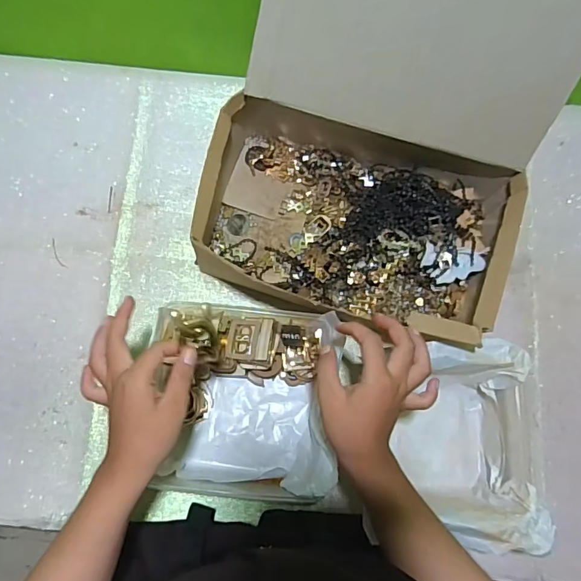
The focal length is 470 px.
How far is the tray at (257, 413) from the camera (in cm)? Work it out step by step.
Edges: (237, 307), (237, 487)
Real size ≈ 20.0 cm
Apparent size = 487 - 307 = 180 px
Distance = focal length * real size / apparent size = 470 * 20.0 / 180 = 52.2 cm
